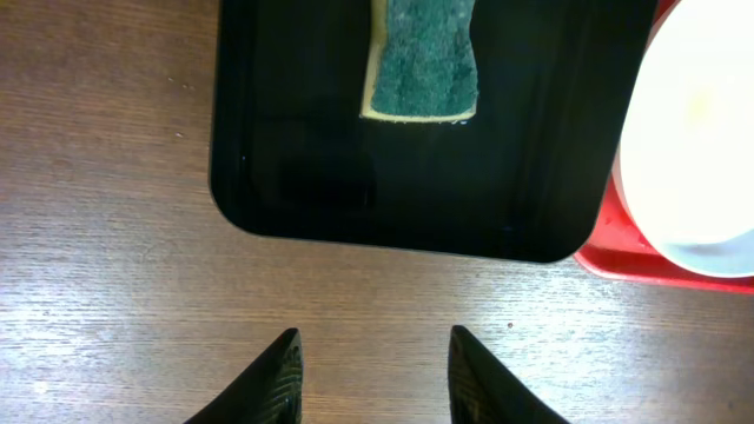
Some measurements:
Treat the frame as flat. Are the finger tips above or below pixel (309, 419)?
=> above
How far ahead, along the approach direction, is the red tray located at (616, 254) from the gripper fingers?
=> 134 mm
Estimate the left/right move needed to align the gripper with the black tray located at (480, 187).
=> 60 mm to the right
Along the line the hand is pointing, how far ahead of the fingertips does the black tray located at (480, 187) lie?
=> 135 mm
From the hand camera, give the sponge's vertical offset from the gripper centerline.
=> 47 mm up
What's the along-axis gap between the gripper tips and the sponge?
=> 112 mm
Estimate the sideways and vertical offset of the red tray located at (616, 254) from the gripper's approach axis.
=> 152 mm to the right, 58 mm down
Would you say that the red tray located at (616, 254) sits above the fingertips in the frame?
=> yes
